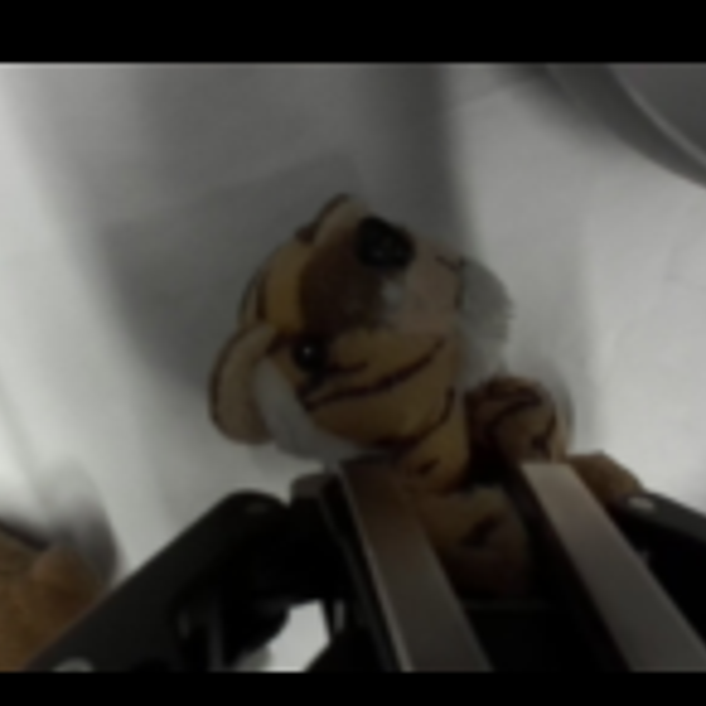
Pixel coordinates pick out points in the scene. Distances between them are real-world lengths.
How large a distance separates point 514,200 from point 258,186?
0.229 feet

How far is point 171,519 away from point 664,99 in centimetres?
17.9

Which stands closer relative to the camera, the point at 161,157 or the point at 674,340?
the point at 161,157

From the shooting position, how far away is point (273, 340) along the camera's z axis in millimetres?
121

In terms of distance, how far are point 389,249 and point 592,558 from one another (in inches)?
2.54

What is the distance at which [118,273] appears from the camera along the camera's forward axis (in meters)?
0.157

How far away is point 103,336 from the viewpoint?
0.160 meters

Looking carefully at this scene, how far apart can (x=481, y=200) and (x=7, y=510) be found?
16.8cm

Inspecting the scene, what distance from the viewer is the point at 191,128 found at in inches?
5.91

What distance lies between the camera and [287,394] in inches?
4.65

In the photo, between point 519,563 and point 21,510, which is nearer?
point 519,563

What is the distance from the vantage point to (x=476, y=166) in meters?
0.163

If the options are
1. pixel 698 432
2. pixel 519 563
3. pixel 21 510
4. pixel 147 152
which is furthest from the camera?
pixel 698 432

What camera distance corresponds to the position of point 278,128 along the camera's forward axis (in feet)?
0.503

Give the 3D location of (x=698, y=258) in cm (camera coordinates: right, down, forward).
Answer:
(9.7, -2.7, 17.9)

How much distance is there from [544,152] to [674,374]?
7.9 centimetres

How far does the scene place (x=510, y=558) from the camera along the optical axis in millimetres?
102

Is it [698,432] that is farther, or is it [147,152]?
[698,432]

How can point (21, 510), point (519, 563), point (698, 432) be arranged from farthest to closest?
point (698, 432) → point (21, 510) → point (519, 563)

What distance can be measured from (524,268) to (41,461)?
15.3 centimetres

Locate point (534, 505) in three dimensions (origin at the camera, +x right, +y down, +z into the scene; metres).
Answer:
(0.031, 0.027, 0.104)

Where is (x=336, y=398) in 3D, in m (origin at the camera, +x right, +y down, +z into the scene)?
(-0.004, 0.009, 0.117)

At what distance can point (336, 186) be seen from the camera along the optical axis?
0.159 m
